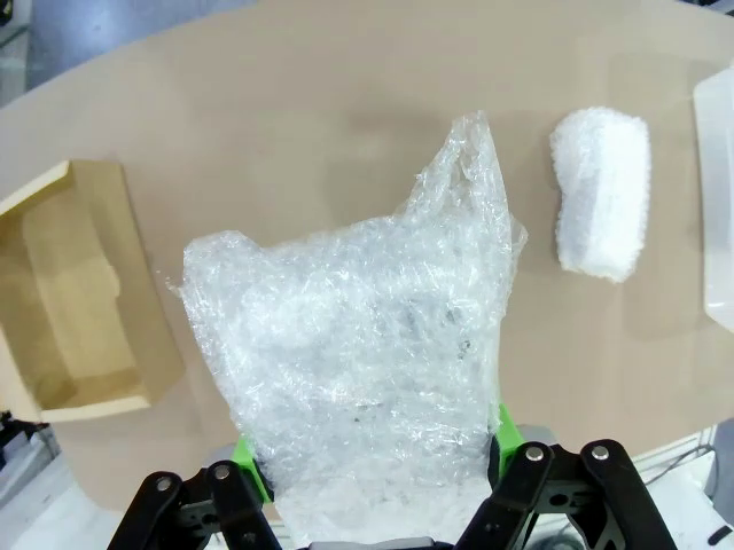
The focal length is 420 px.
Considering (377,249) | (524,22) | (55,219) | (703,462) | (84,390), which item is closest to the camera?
(377,249)

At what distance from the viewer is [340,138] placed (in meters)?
0.38

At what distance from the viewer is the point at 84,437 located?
455 millimetres

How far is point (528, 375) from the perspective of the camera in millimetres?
428

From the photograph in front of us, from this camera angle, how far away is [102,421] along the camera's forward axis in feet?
1.47

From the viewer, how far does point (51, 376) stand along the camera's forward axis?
391 mm

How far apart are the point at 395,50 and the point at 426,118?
0.243 ft

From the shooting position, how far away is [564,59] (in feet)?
1.16

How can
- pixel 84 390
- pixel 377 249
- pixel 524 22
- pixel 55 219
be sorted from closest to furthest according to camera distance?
pixel 377 249 → pixel 524 22 → pixel 55 219 → pixel 84 390

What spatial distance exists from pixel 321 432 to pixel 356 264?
48 millimetres

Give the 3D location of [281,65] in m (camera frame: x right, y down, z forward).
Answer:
(-0.087, -0.209, 0.360)

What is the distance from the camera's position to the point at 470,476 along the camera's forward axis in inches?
4.65

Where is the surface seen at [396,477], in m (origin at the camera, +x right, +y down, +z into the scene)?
(0.007, 0.059, 0.116)

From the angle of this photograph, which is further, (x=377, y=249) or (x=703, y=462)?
(x=703, y=462)

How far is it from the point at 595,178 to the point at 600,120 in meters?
0.05

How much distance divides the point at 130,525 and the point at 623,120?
0.40 m

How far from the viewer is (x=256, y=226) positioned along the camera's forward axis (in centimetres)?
39.5

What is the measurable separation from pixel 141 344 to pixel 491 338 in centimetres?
35.9

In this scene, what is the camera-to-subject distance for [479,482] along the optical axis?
120 mm

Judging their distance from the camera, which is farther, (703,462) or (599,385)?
(703,462)

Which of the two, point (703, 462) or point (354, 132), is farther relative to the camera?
point (703, 462)

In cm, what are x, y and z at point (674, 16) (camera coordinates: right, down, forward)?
(37.1, -32.4, 33.2)

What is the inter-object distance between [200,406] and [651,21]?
69.8 centimetres
